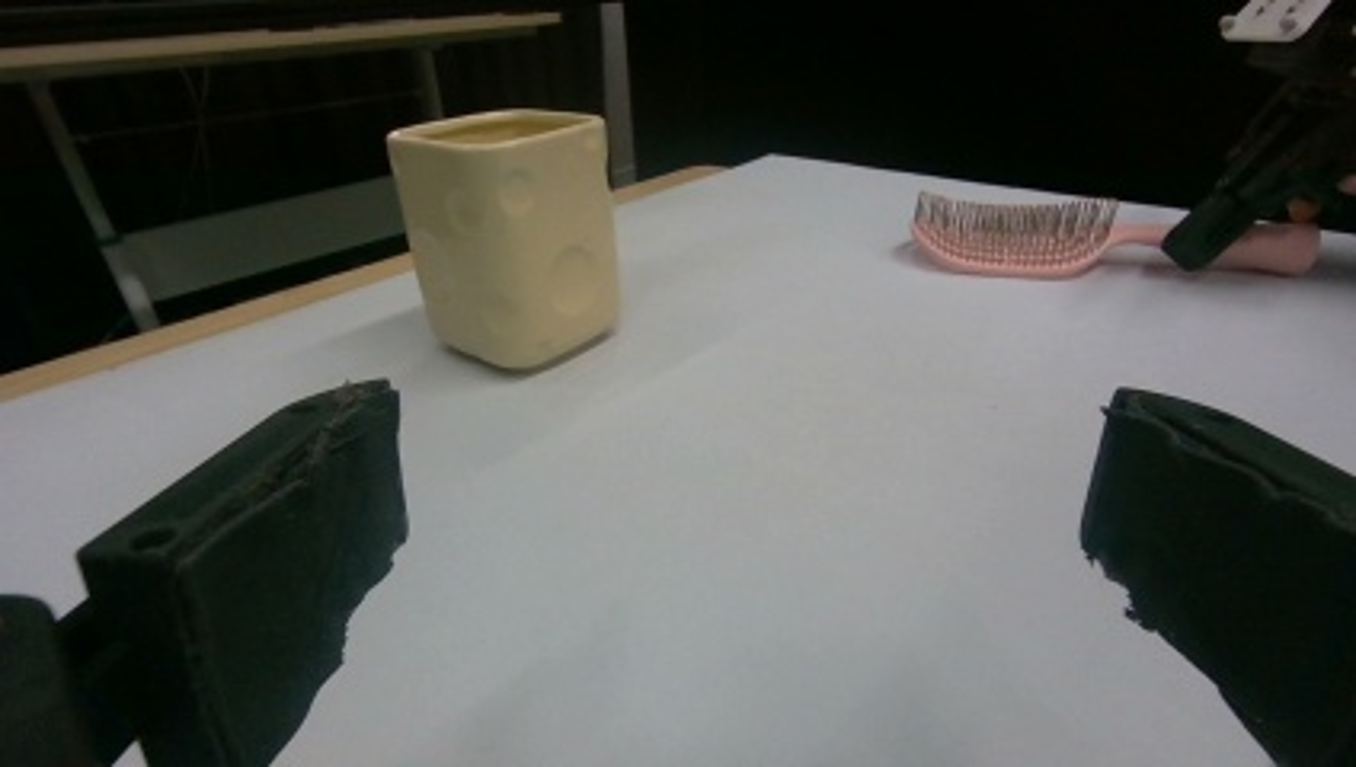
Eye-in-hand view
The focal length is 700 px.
Measured across, the cup comes to 9.9 cm.
Of the brush and the cup, the lower depth value goes to the cup.
